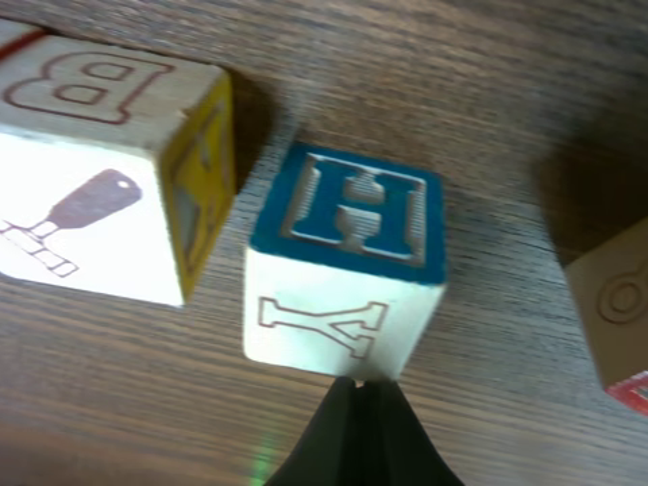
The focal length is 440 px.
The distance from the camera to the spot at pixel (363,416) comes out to 79 mm.
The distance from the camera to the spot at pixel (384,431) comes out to 67 mm.
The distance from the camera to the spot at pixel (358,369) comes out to 83 mm.
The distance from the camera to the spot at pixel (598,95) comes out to 69 mm.
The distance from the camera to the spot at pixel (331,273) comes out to 67 mm.
